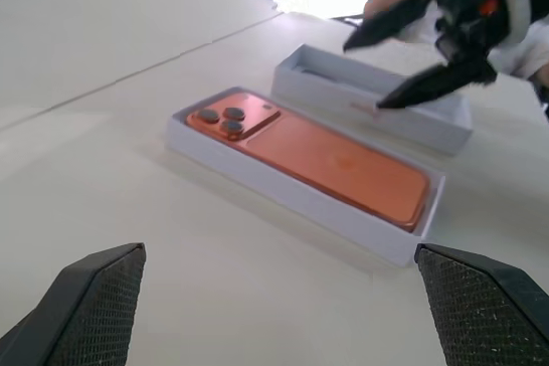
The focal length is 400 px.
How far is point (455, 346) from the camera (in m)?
0.084
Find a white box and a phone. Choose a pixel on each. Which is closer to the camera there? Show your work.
White box: pixel (315, 78), depth ≈ 36.2 cm
Phone: pixel (359, 175), depth ≈ 24.8 cm
Depths: 24.8 < 36.2
Answer: phone
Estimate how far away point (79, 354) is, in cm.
6.5
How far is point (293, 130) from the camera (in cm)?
27.7
